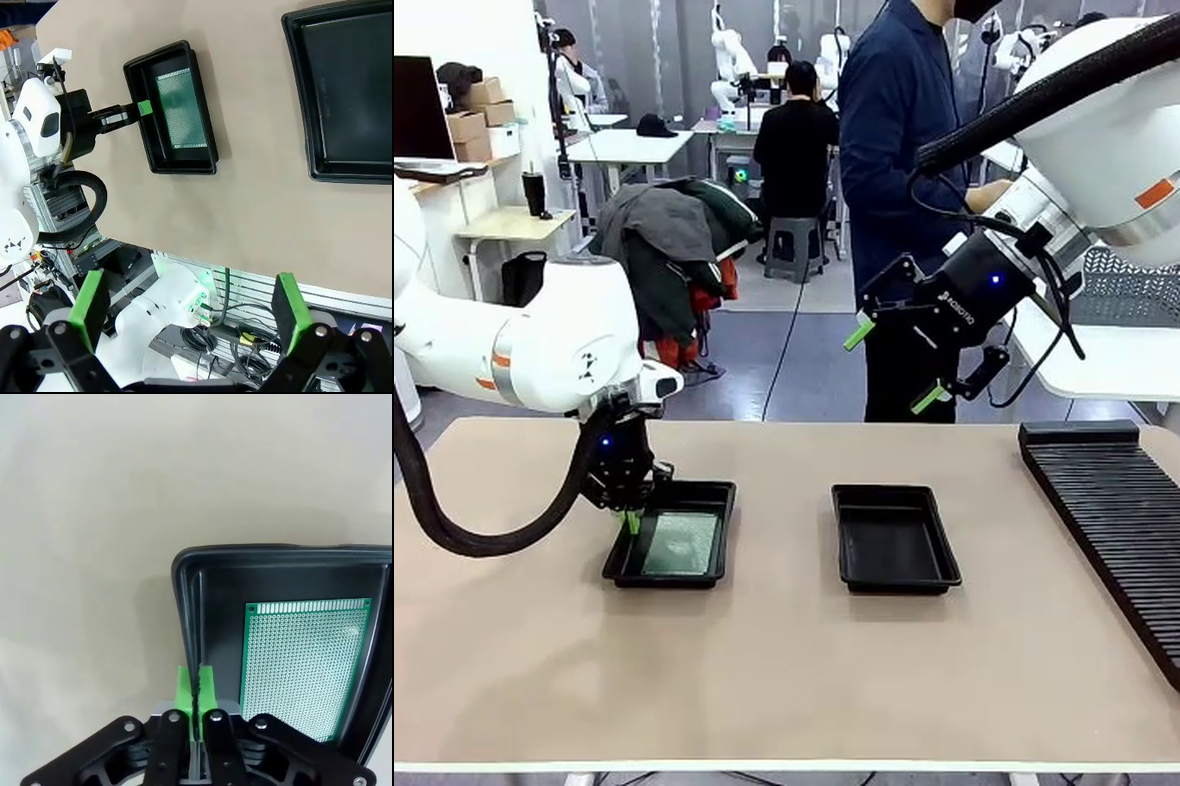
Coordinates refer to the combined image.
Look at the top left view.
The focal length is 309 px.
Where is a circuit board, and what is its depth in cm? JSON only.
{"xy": [182, 107], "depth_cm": 45.8}
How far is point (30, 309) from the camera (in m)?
1.70
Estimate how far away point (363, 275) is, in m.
0.37
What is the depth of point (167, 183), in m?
0.56
